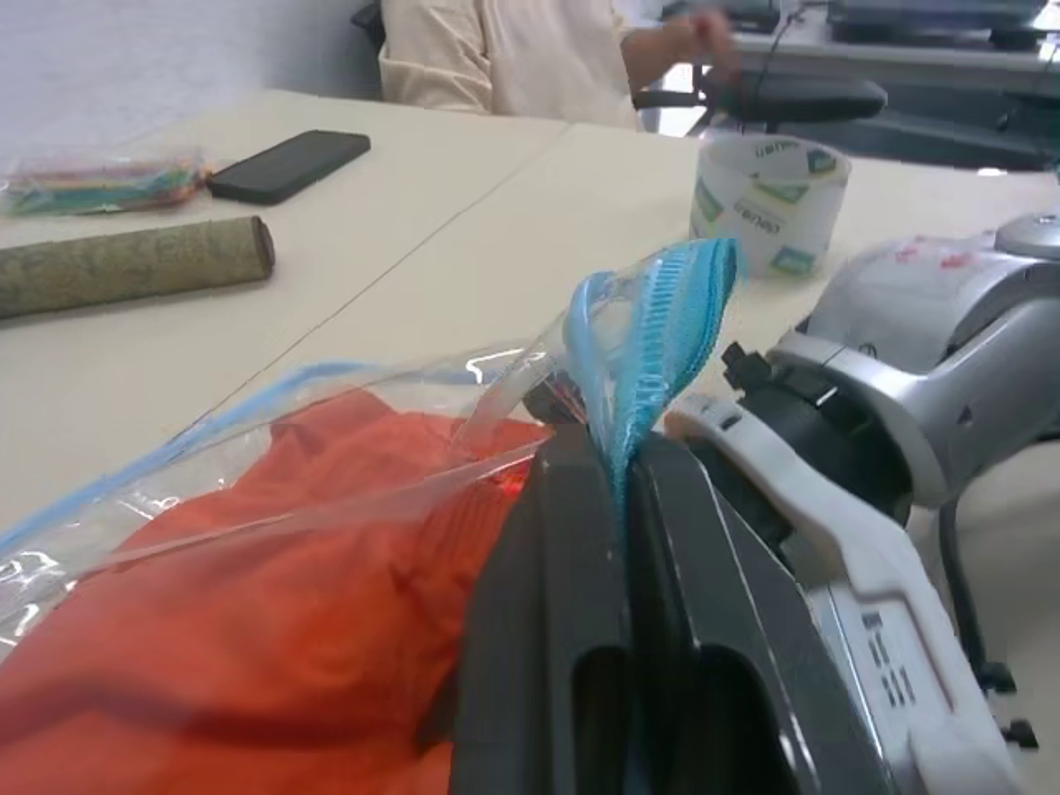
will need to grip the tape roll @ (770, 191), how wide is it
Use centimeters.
9.1 centimeters
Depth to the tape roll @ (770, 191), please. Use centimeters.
40.1 centimeters
